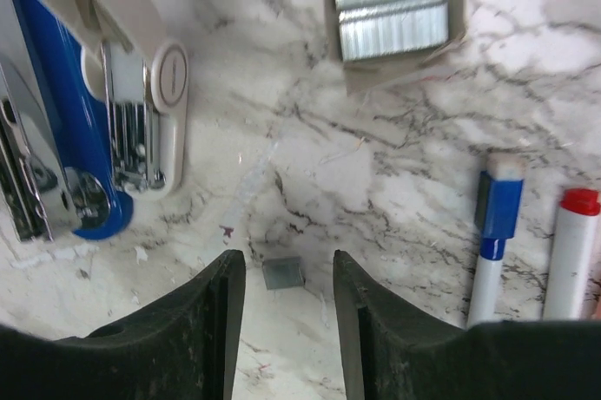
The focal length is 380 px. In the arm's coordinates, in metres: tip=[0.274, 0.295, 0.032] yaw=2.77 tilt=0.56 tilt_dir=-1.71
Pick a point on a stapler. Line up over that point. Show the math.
Stapler: pixel (108, 103)
Where the gripper would land: (294, 240)
Gap right in the image ≈ -0.062 m
Gap up in the image ≈ 0.060 m
Image right, in the arm's axes = (cos(yaw), sin(yaw)) = (cos(2.77), sin(2.77)) = (-0.932, 0.363)
Image up, in the arm's axes = (-sin(yaw), cos(yaw)) = (-0.363, -0.932)
Move = gap right * image right + gap up * image up = -0.062 * (-0.932, 0.363) + 0.060 * (-0.363, -0.932) = (0.036, -0.078) m
Goal = tip + move = (0.274, 0.295) + (0.036, -0.078) = (0.310, 0.217) m
Length of the move = sqrt(0.036^2 + (-0.078)^2) = 0.086 m
Lined up before moving (within 0.02 m)? 0.086 >= 0.02, so no
